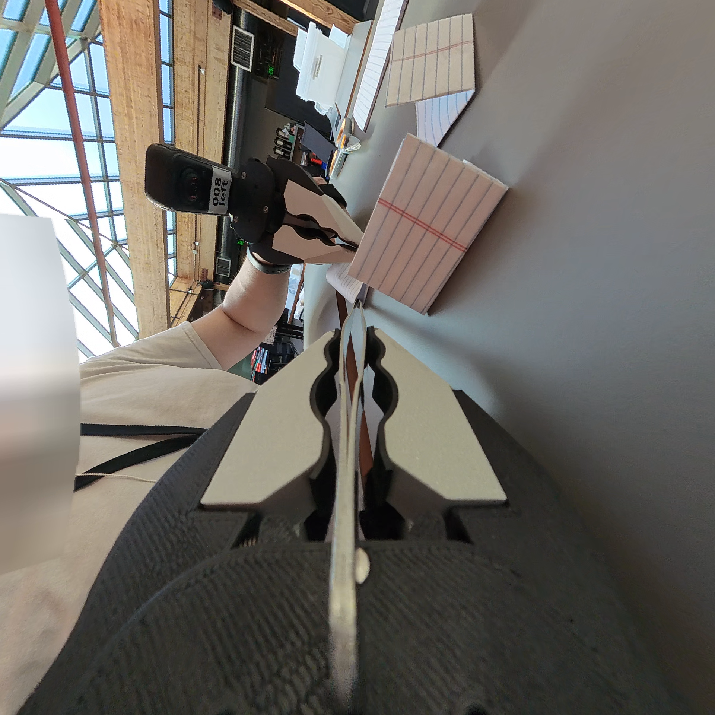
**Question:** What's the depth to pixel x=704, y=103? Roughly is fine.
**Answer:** About 7 cm.

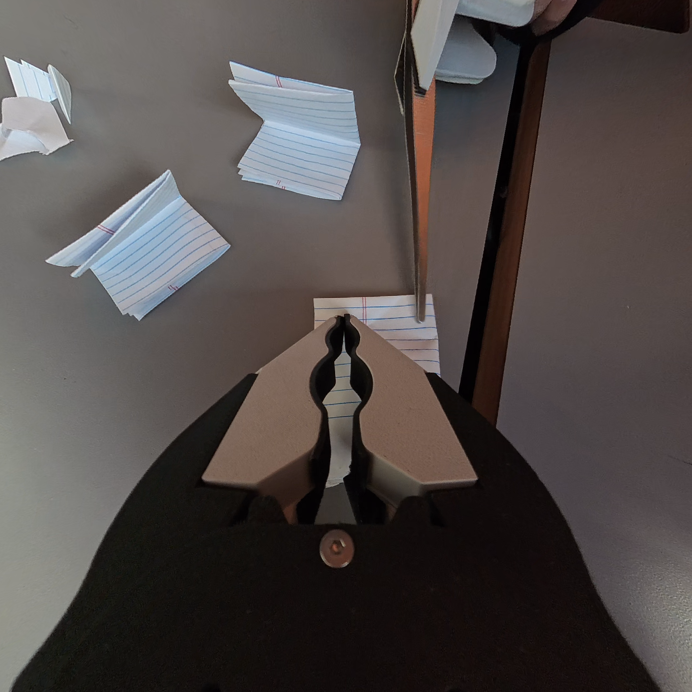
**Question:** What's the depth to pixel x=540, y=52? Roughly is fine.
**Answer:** About 21 cm.

